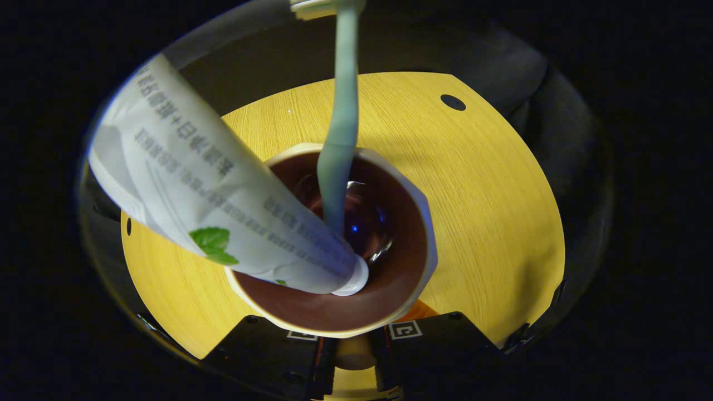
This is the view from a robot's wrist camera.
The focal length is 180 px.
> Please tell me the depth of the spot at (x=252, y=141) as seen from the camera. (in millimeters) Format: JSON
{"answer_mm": 235}
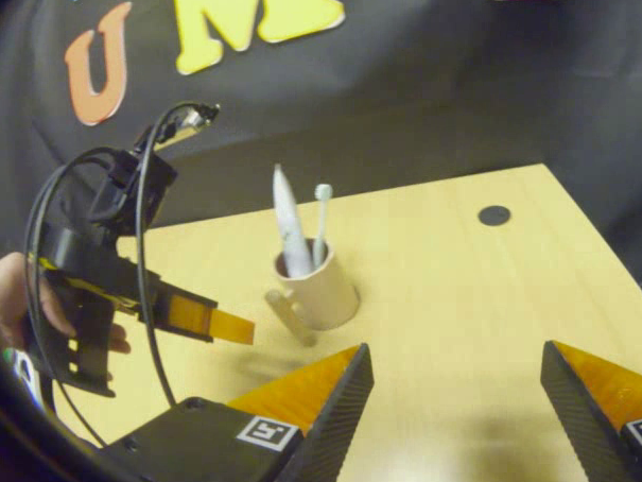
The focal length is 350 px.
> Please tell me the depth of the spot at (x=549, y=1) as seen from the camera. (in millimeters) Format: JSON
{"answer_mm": 330}
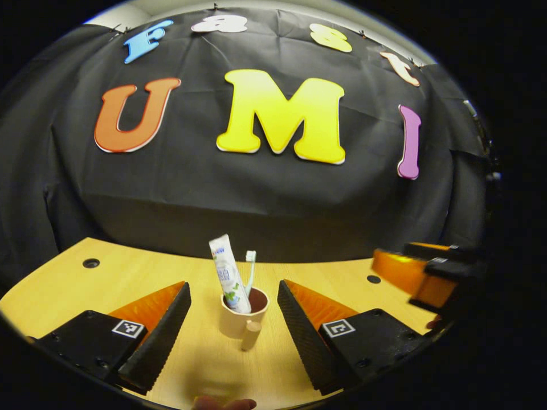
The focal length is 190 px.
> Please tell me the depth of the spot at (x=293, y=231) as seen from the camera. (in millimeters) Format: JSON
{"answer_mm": 448}
